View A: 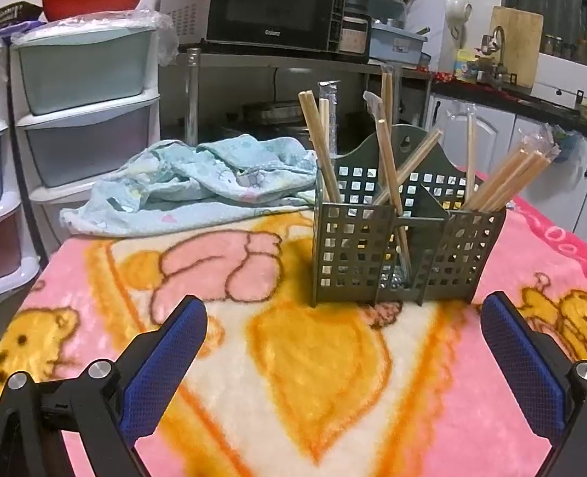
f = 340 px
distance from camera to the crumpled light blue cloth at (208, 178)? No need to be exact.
The depth is 48 cm.
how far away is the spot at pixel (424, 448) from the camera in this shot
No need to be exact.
That's 19 cm.
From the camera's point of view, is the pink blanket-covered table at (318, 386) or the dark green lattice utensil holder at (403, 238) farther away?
The dark green lattice utensil holder, by depth.
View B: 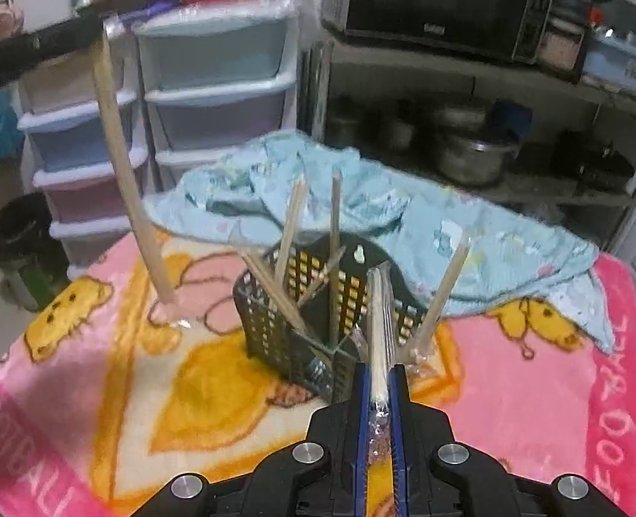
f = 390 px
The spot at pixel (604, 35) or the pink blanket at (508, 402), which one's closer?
The pink blanket at (508, 402).
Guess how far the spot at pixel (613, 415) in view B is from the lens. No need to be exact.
I'd estimate 34 cm.
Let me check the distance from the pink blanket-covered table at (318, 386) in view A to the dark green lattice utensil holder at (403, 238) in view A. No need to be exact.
Close to 15 cm.
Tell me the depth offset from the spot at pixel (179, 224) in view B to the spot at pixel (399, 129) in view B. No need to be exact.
46 cm farther.
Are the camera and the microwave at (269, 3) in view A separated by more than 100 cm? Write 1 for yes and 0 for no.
0
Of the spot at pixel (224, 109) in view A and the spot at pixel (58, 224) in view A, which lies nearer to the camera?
Should be the spot at pixel (58, 224) in view A.
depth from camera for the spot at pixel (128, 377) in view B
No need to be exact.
39 cm.
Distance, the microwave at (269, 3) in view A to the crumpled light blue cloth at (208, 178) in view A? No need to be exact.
Roughly 53 cm in a straight line.
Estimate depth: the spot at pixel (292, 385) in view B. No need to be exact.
That's 40 cm.
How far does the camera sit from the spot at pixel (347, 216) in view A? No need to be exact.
Maybe 27 cm.
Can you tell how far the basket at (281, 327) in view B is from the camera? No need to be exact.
34 cm, roughly.
